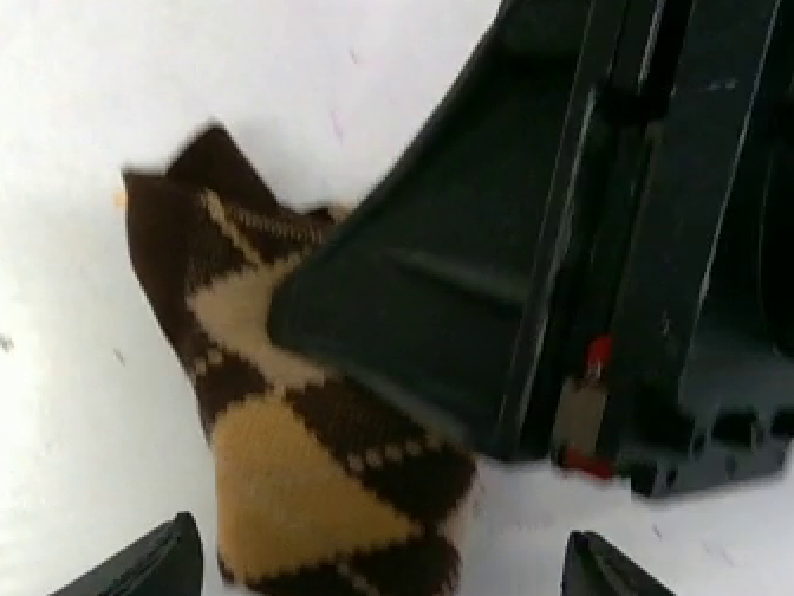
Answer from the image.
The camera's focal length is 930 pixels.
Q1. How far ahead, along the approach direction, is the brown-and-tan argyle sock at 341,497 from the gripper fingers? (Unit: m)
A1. 0.024m

